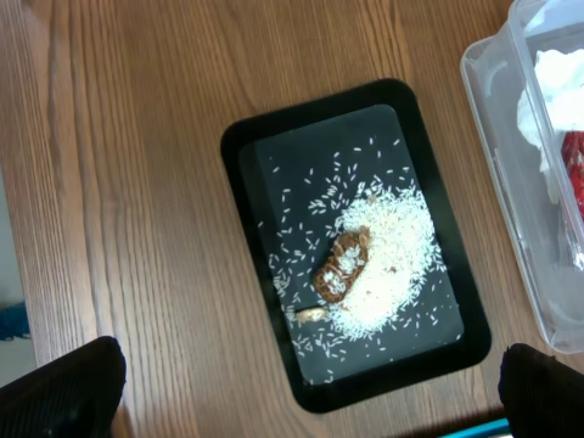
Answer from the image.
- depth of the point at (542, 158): 38 cm
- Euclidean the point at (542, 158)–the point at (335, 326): 26 cm
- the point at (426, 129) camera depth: 40 cm
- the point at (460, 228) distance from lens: 39 cm
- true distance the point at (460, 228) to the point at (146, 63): 36 cm
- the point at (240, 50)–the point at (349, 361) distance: 33 cm
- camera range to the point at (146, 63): 41 cm
